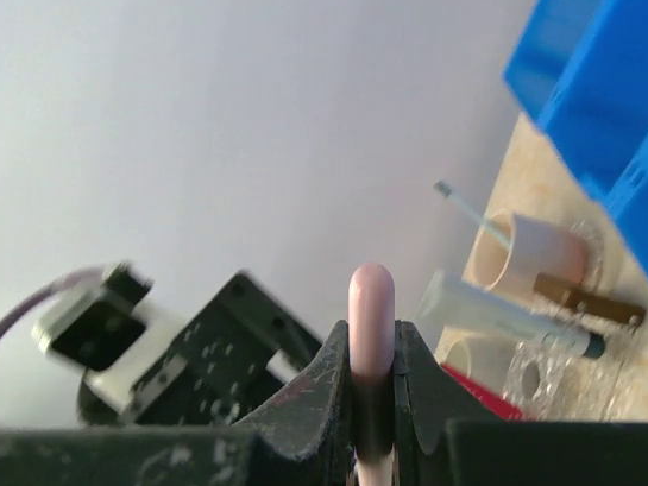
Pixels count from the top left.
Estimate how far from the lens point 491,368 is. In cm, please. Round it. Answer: 50 centimetres
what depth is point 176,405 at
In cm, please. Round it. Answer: 31 centimetres
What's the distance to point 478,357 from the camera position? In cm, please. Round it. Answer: 51 centimetres
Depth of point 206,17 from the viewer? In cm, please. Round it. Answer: 76 centimetres
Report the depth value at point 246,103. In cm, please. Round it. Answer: 79 centimetres
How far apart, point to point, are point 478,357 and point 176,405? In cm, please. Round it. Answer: 32 centimetres
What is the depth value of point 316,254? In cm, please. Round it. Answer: 85 centimetres
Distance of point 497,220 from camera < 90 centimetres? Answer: yes
